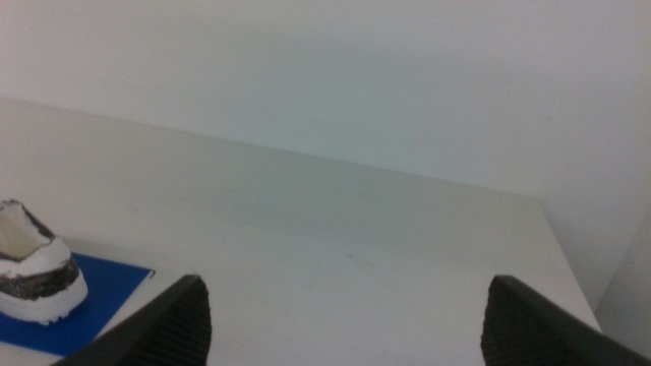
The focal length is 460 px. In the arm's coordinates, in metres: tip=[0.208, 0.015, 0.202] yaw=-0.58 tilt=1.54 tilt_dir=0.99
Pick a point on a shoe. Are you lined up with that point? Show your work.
Shoe: at (44, 289)
Where the gripper would land if lowered vertically: below the image
Error right in the image ~ -0.194 m
Error up in the image ~ 0.173 m
Image right, in the arm's axes = (cos(yaw), sin(yaw)) = (cos(-0.58), sin(-0.58)) = (0.836, -0.548)
Image up, in the arm's axes = (-sin(yaw), cos(yaw)) = (0.548, 0.836)
Move = error right * image right + error up * image up = -0.194 * (0.836, -0.548) + 0.173 * (0.548, 0.836) = (-0.067, 0.251) m
Target = tip + move = (0.208, 0.015) + (-0.067, 0.251) = (0.141, 0.266) m
Distance to move = sqrt((-0.067)**2 + 0.251**2) = 0.260 m
Lined up (within 0.02 m)? 0.260 >= 0.02, so no
